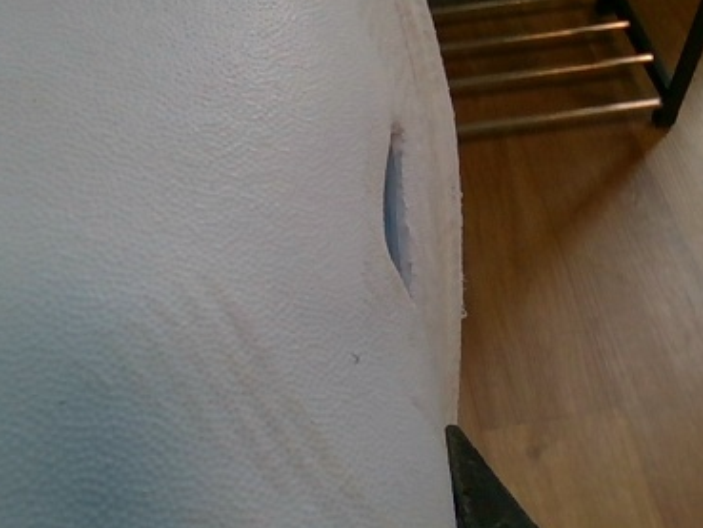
Range to the spot at [591, 460]? Measure in centimeters. 54.7
the spot at [692, 323] vs the spot at [612, 88], which is further away spot at [612, 88]
Depth to the spot at [200, 183], please. Measure in centimeters. 6.4
What is the distance between the camera and the spot at [271, 338]? Measure in centimeters. 6.2
What's the depth to the spot at [433, 437]? Measure in centimeters. 7.6
At what distance from the camera does the spot at [378, 176] appear? Measure in centimeters. 7.8
